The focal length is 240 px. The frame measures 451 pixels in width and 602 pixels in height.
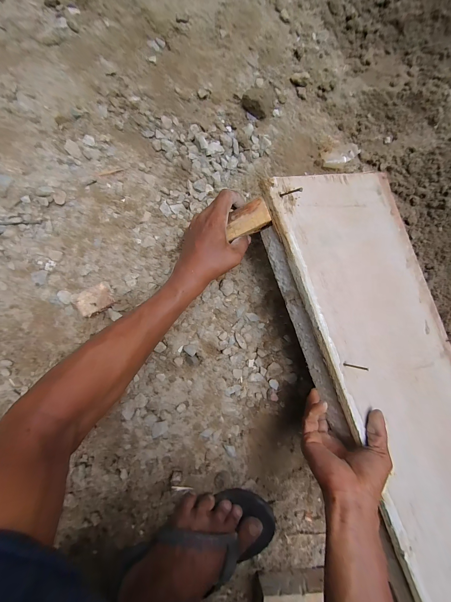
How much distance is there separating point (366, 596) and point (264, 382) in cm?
24.2

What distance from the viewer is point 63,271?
0.391 m

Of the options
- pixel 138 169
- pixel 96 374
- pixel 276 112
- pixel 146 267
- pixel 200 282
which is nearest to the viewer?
pixel 96 374

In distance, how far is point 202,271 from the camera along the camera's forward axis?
0.985ft

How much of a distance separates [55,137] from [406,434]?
767mm

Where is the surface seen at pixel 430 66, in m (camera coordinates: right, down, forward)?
(0.425, -0.486, 0.494)

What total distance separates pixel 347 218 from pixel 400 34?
0.459 meters

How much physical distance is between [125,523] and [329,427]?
34.8 cm

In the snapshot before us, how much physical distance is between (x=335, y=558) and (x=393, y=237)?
475mm

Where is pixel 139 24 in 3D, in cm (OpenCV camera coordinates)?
(-17.0, -54.7, 47.1)

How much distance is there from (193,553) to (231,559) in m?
0.055

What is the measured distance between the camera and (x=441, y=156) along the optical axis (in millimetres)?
489

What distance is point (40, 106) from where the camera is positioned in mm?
424

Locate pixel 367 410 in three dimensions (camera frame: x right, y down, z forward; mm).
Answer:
(191, 147, 320)

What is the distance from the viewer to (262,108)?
465 mm

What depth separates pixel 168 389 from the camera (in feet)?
1.250

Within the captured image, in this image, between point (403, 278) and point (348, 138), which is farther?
point (348, 138)

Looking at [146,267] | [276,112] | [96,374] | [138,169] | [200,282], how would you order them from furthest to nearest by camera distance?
[276,112], [138,169], [146,267], [200,282], [96,374]

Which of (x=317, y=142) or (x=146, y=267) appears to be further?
(x=317, y=142)

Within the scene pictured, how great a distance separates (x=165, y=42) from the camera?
462 mm

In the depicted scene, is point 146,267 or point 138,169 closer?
point 146,267

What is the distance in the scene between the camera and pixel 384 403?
0.343 m

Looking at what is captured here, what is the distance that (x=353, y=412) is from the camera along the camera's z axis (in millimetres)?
309
